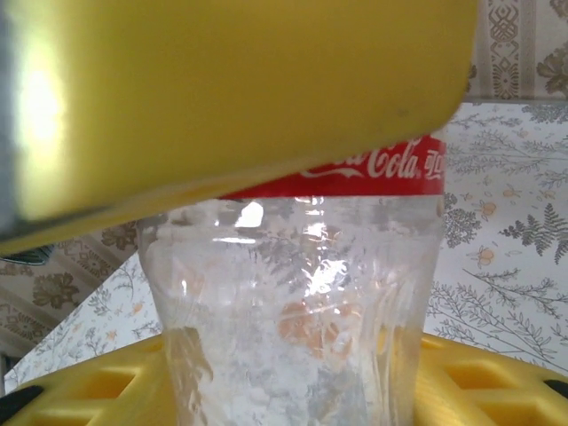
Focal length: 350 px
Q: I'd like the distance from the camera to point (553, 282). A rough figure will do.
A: 27 centimeters
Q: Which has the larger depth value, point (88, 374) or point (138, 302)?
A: point (138, 302)
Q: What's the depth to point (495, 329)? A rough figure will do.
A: 27 centimeters
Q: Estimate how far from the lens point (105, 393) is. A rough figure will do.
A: 7 centimeters
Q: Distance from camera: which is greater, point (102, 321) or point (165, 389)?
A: point (102, 321)
